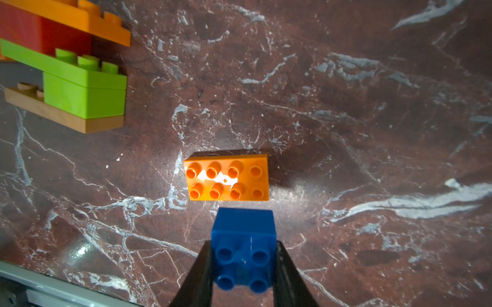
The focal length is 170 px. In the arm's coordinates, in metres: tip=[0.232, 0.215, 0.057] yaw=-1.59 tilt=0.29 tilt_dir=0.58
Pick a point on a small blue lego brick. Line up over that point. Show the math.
Small blue lego brick: pixel (244, 233)
Spot straight below the gripper: (242, 249)
Gap right in the picture ≈ 0.003 m
Gap up in the picture ≈ 0.015 m
Picture right, in the arm's axes = (cos(yaw), sin(yaw)) = (cos(-1.59), sin(-1.59)) = (-0.019, -1.000)
Picture up, in the arm's axes = (-sin(yaw), cos(yaw)) = (1.000, -0.019)
Move = gap right × picture right + gap up × picture up = 0.003 × (-0.019, -1.000) + 0.015 × (1.000, -0.019) = (0.015, -0.003) m
Goal = tip + move = (0.232, 0.215) + (0.015, -0.003) = (0.247, 0.212) m
Length of the move = √(0.015² + (-0.003)²) = 0.015 m
Lined up to begin with (within 0.02 m)? 0.015 < 0.02, so yes
